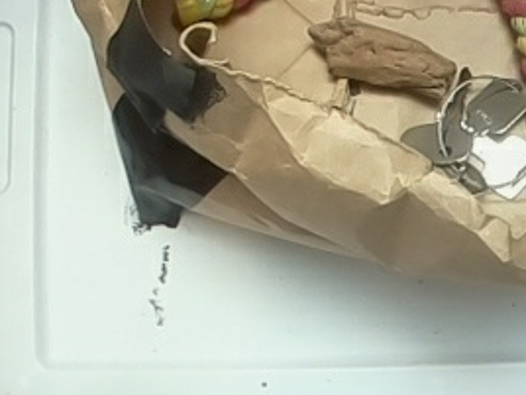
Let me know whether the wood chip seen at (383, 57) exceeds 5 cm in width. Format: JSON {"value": false}
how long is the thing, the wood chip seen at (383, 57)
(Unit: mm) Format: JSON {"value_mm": 66}
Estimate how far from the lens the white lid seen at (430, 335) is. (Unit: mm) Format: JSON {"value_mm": 289}
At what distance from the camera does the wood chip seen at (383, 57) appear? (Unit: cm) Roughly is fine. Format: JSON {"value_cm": 28}
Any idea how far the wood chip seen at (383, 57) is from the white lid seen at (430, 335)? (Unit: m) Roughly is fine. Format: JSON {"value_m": 0.12}
